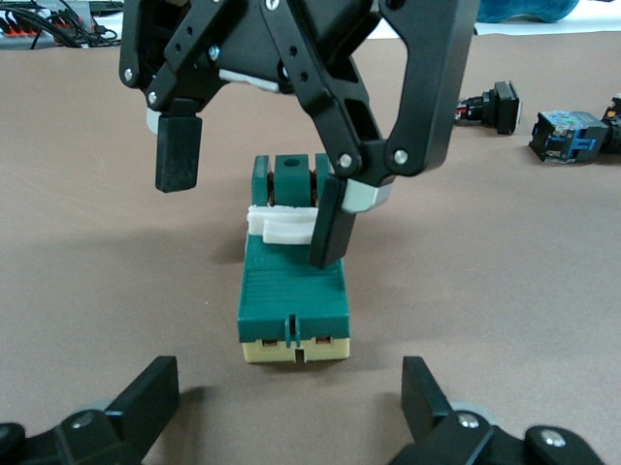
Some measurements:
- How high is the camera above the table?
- 14.0 centimetres
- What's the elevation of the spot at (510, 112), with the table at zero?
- 2.0 centimetres
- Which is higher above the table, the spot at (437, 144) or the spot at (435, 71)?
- The spot at (435, 71)
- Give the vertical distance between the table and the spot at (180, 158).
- 5.8 centimetres
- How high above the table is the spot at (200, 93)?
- 8.7 centimetres
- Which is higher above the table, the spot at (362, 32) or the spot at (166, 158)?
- The spot at (362, 32)
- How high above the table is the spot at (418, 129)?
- 9.4 centimetres
